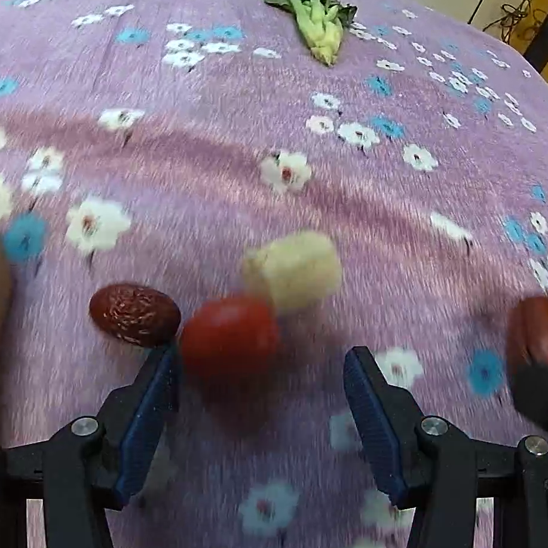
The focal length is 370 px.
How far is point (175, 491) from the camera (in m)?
0.102
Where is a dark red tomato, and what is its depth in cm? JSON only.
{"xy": [229, 340], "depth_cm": 11.0}
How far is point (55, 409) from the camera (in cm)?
10.6
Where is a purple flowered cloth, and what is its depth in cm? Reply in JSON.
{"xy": [146, 125], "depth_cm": 15.8}
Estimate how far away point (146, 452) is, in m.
0.083
